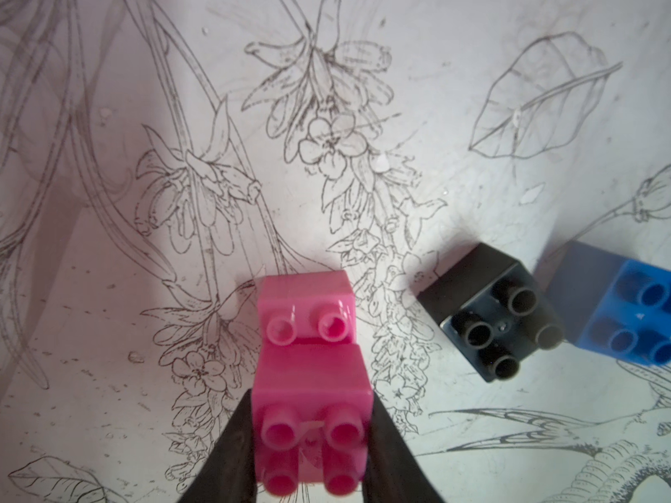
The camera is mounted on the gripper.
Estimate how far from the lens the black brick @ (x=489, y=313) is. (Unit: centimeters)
That's 10 cm.
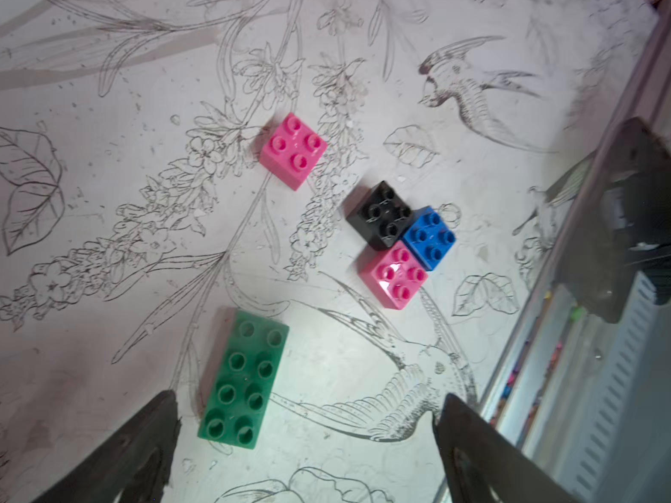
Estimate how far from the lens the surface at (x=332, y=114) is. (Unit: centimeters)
That's 21 cm.
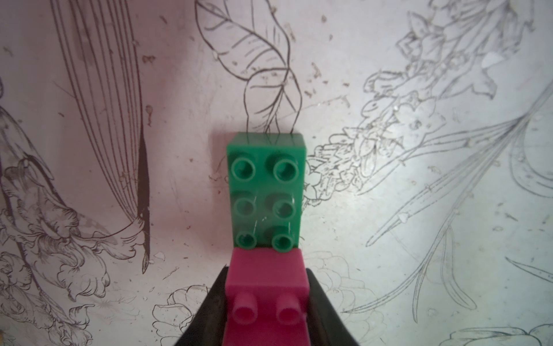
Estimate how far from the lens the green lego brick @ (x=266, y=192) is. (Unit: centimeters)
That's 8 cm.
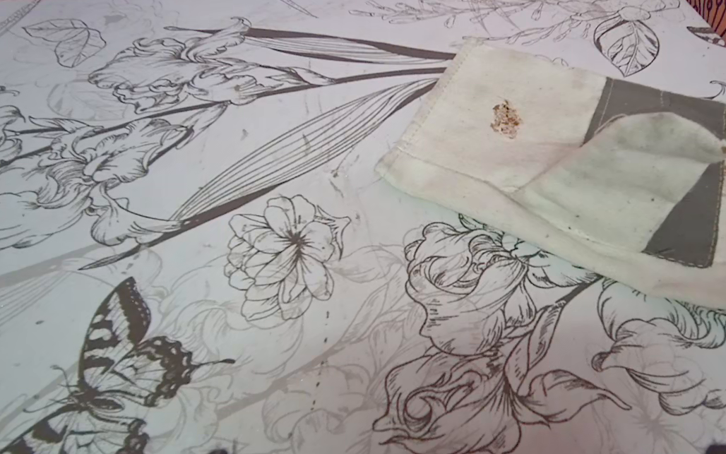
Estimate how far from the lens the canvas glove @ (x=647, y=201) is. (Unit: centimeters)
That's 18 cm.
